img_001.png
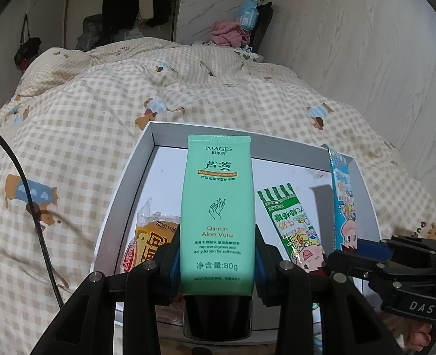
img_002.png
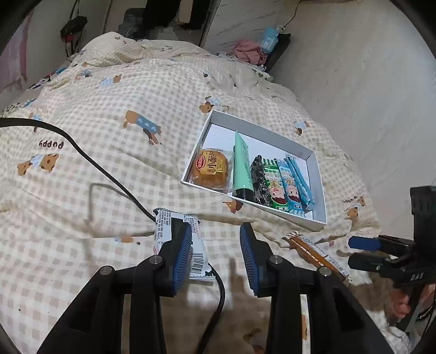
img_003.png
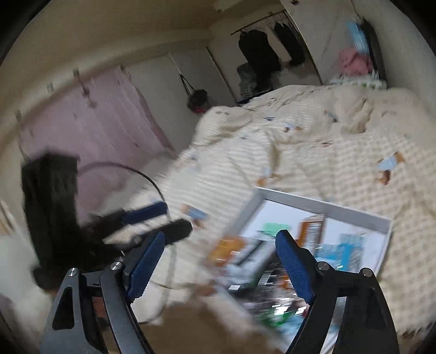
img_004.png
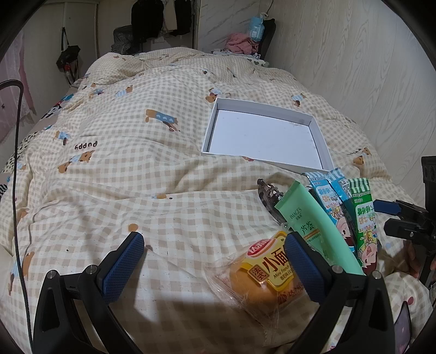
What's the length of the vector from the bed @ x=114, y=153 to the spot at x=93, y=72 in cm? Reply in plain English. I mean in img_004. 69.5 centimeters
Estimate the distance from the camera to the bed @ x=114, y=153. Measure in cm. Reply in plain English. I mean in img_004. The bed @ x=114, y=153 sits about 22.5 centimeters away.
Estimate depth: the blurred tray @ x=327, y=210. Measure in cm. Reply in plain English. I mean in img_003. It's about 21.3 centimeters away.
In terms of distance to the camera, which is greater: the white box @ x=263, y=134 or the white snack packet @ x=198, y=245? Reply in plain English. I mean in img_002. The white box, it's more distant.
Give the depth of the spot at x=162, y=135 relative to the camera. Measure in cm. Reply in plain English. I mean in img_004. Somewhere near 28.4 centimeters.
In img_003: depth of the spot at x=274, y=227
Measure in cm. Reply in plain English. Around 27.9 centimeters.
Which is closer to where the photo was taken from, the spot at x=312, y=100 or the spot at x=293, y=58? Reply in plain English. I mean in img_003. The spot at x=312, y=100 is in front.
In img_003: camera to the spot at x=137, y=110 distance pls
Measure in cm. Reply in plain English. Close to 146.5 centimeters.
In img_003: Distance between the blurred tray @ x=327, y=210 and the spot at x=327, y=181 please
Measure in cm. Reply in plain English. Roughly 6.5 centimeters.
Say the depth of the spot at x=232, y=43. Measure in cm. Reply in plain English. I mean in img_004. I'd estimate 105.8 centimeters.
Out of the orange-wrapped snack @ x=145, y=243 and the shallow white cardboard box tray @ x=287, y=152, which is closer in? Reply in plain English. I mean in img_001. It looks like the orange-wrapped snack is nearer.
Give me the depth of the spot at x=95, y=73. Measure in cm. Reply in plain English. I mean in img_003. It's about 106.8 centimeters away.
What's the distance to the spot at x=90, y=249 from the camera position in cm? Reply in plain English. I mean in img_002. About 10.7 centimeters.
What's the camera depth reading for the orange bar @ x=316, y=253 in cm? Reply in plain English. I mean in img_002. The depth is 19.2 centimeters.
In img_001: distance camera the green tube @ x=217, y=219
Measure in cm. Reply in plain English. 9.5 centimeters.
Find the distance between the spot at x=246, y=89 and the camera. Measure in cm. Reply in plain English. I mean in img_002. 66.3 centimeters or so.
